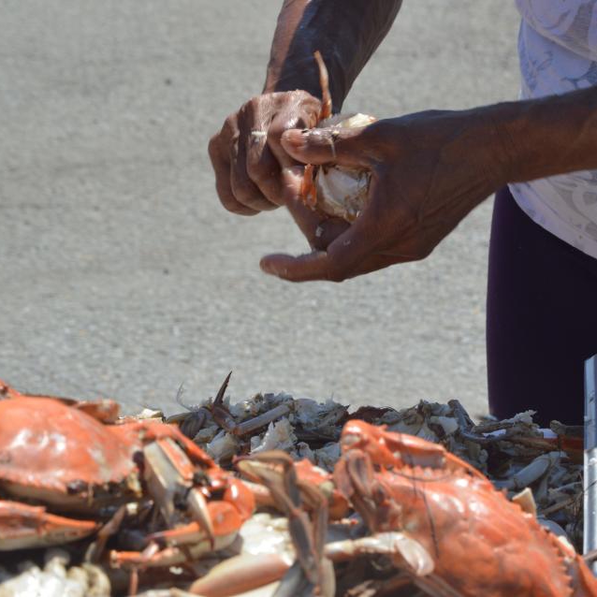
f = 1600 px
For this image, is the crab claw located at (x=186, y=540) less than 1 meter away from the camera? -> Yes
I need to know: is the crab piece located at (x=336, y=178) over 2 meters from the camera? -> No
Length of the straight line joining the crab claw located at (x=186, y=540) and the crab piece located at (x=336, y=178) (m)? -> 0.381
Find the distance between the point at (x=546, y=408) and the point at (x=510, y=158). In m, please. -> 0.328
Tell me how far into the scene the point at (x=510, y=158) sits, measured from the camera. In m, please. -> 1.090
